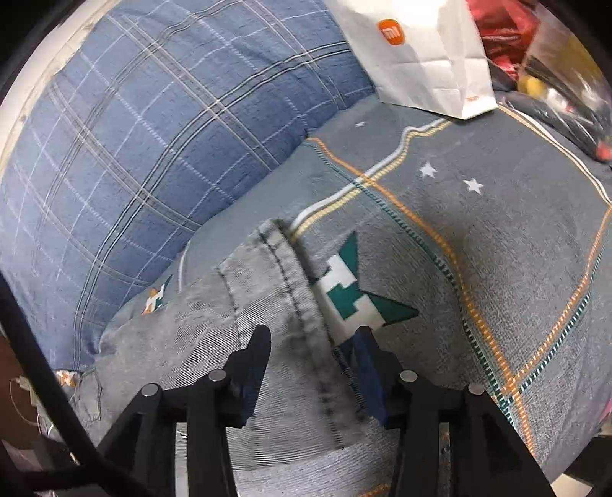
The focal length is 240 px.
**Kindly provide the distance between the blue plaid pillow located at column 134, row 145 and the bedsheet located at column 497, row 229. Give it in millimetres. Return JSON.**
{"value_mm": 423}

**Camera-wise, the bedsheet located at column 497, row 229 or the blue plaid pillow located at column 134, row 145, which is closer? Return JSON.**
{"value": "bedsheet"}

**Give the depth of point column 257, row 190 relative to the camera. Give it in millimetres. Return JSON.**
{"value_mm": 313}

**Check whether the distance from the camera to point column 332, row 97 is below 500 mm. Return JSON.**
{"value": true}

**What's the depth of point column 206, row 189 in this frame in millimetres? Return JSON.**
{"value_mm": 315}

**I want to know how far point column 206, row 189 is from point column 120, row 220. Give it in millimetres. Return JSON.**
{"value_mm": 156}

